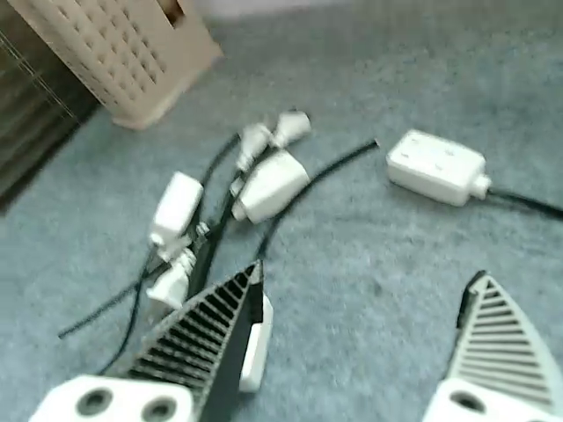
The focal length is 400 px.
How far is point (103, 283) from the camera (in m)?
0.276
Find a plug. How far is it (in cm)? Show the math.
Position in the image: (436, 167)
Edges: (392, 150), (487, 188)
Span in the image = √((487 - 392)² + (188 - 150)²) = 102 px
True span ≈ 5.6 cm
Distance from the camera = focal length × true span / span in the image = 400 × 5.6 / 102 = 22.0 cm
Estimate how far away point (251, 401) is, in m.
0.193
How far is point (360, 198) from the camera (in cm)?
25.3
